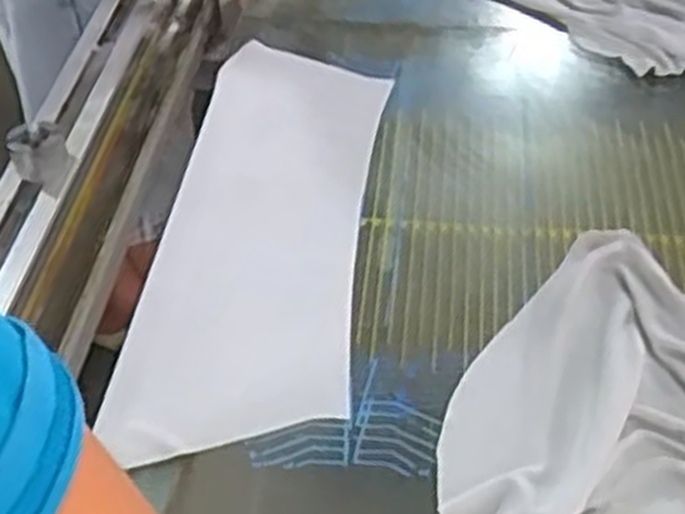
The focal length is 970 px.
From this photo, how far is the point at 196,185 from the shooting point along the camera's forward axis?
0.790m

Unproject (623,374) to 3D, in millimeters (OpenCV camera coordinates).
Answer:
(179, 75, 613)

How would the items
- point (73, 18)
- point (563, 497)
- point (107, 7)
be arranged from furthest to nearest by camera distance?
point (73, 18) > point (107, 7) > point (563, 497)

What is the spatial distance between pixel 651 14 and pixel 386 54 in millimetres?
257

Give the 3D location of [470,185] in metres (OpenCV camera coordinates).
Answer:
(0.102, -0.057, 0.771)

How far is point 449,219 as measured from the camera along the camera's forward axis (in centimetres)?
73.1

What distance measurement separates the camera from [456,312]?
0.668 meters

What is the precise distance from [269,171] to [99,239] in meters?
0.151

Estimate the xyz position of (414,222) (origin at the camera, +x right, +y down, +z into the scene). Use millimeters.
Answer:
(54, -26, 733)

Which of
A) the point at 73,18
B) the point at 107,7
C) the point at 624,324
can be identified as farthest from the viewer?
the point at 73,18

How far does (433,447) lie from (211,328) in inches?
7.73

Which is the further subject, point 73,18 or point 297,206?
point 73,18

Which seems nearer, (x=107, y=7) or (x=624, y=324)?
(x=624, y=324)

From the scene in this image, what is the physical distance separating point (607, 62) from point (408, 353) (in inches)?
16.17

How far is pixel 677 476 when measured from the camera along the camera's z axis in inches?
21.81

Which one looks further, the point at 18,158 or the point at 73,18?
the point at 73,18

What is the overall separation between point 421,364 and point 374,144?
0.252 m

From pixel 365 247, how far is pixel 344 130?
0.527ft

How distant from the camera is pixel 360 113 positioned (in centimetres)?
84.8

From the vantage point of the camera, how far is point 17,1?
3.413 feet

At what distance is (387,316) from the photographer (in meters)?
0.677

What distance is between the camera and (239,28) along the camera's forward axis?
3.214 feet

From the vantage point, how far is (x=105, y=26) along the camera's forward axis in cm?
94.3
